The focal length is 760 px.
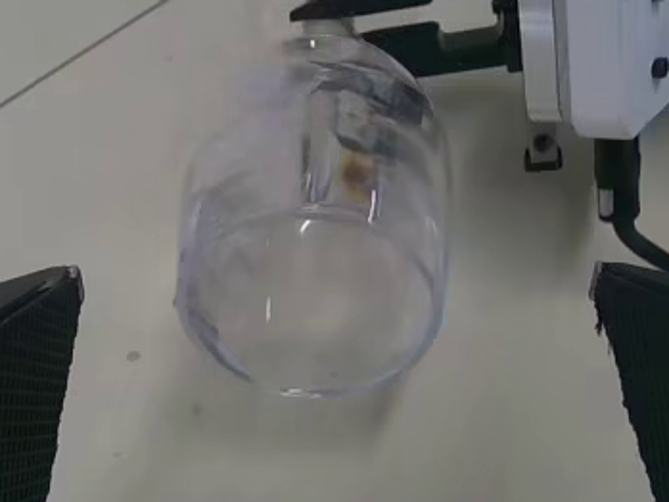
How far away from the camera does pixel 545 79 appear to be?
19.1 cm

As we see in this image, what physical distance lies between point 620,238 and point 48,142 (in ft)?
0.69

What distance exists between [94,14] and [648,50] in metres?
0.28

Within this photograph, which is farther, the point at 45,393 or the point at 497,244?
the point at 497,244

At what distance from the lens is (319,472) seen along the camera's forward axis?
0.19 metres

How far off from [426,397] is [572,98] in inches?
3.42

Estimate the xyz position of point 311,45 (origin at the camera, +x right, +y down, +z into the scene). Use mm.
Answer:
(-7, -64, 234)

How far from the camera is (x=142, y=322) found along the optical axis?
0.23m

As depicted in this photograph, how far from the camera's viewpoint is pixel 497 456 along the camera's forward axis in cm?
19.7

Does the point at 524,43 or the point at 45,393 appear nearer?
the point at 45,393

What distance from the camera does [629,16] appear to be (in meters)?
0.18

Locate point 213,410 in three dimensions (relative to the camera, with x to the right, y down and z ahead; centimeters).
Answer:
(-3.3, 4.4, 20.6)

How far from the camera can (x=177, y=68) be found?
1.095ft

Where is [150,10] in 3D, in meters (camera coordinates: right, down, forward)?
(-0.094, -0.123, 0.376)

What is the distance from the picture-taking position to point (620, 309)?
102 millimetres

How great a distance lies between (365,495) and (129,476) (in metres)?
0.06

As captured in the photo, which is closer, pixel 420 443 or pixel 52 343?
pixel 52 343

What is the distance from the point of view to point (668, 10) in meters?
0.19

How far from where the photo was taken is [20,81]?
32.4 cm

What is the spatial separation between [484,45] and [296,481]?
0.14m
